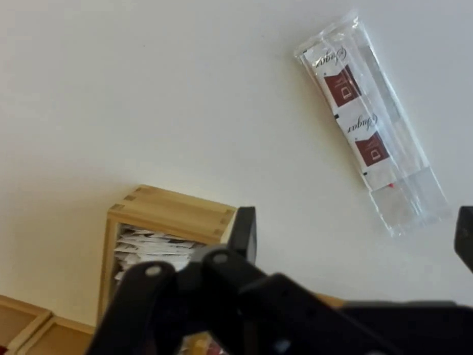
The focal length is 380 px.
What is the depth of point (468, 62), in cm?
29.1
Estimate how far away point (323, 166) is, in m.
0.328
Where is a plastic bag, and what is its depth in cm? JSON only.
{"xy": [336, 56], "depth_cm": 29.5}
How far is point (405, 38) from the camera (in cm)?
29.0
